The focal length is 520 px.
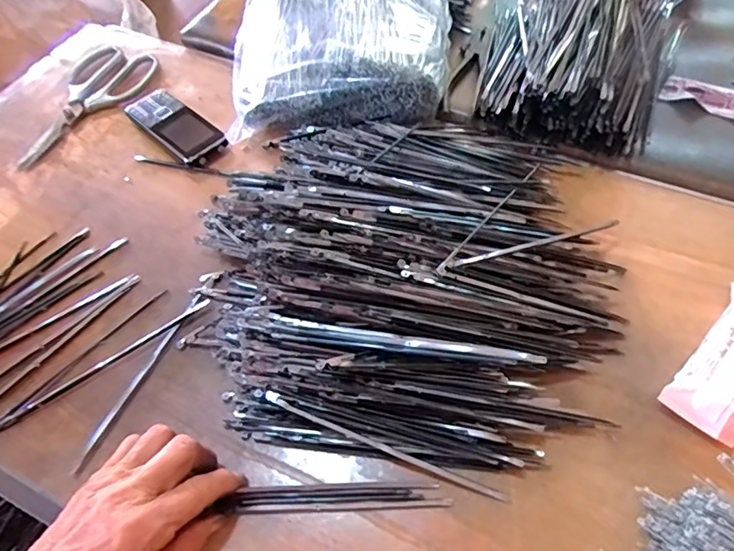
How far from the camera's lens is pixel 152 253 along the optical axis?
480mm

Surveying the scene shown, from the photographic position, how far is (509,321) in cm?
38.0

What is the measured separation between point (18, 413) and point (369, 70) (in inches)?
16.39

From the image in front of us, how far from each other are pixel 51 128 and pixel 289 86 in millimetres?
262

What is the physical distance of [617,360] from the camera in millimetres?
399

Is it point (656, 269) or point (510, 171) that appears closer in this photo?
point (656, 269)

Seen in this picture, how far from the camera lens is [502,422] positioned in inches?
14.48

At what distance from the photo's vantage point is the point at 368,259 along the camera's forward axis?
0.376 meters

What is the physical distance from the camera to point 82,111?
57.5cm

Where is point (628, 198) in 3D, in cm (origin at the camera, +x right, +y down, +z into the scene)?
(25.1, -7.4, 48.8)

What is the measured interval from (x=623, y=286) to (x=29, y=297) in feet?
1.676

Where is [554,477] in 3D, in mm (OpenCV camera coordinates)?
(130, 140, 356)

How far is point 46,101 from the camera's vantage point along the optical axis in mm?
611

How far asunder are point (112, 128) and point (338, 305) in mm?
370

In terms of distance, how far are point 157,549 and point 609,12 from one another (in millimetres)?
590

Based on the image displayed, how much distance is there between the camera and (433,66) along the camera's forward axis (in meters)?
0.520

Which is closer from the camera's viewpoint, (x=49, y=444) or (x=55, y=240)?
(x=49, y=444)

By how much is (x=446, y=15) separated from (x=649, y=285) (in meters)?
0.373

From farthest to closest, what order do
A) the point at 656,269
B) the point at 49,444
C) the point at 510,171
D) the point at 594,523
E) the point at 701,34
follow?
the point at 701,34
the point at 510,171
the point at 656,269
the point at 49,444
the point at 594,523

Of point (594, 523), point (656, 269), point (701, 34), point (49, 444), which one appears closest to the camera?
point (594, 523)

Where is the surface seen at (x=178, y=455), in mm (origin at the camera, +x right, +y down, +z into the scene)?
(-117, 112, 326)

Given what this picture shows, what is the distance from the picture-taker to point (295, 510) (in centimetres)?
35.6

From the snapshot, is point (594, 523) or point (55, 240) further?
point (55, 240)
